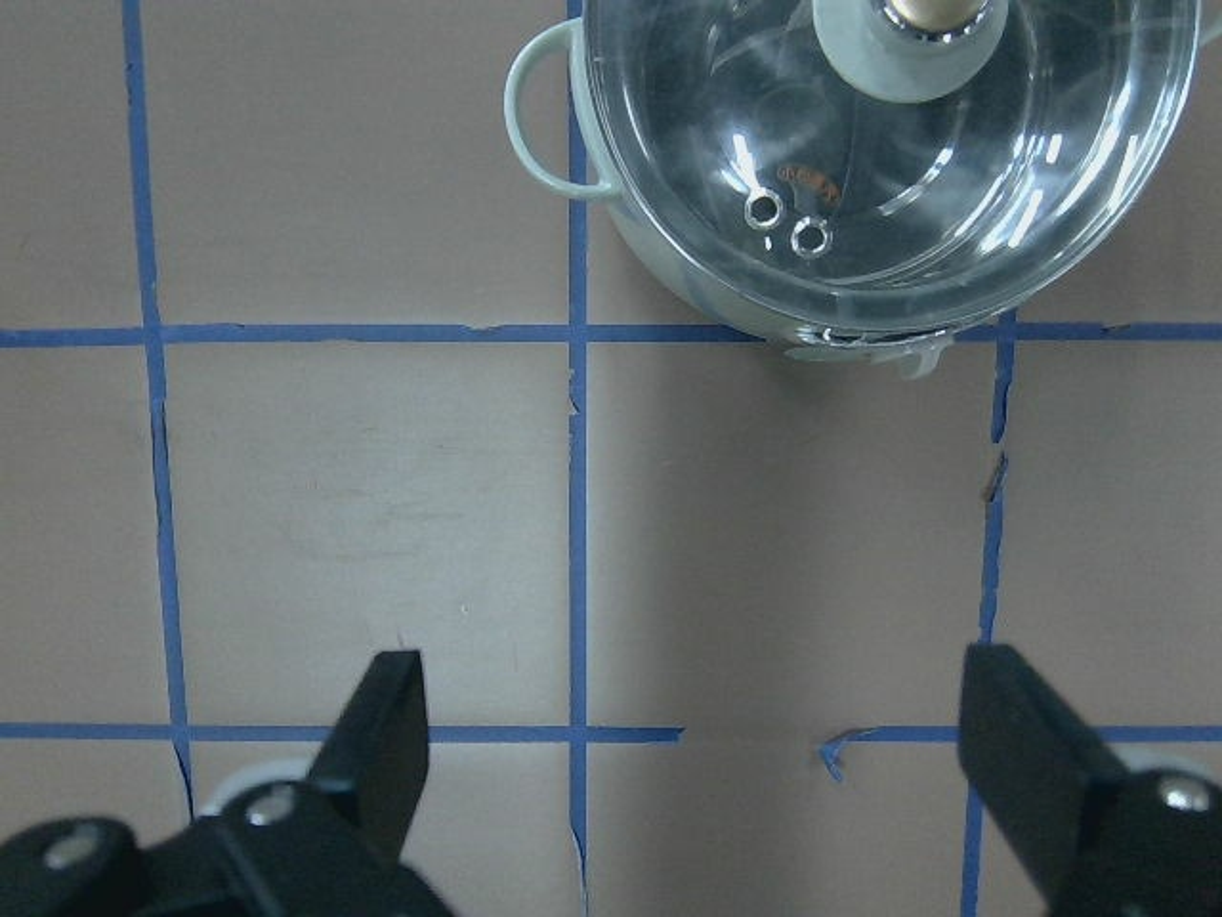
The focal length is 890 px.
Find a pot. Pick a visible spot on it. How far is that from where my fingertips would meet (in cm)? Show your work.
Where the fingertips would meet: pixel (691, 672), depth ≈ 15.9 cm
Pot: pixel (726, 287), depth ≈ 36.2 cm
Ahead = object depth − fingertip depth = 36.2 − 15.9 = 20.3 cm
Right of the fingertips ≈ 2.9 cm
Down from the fingertips ≈ -10.7 cm
Total distance = √(ahead² + right² + down²) = √(20.3² + 2.9² + (-10.7)²) = 23.1 cm
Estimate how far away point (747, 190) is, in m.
0.454
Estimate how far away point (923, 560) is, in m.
0.514
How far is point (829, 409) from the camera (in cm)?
50.2
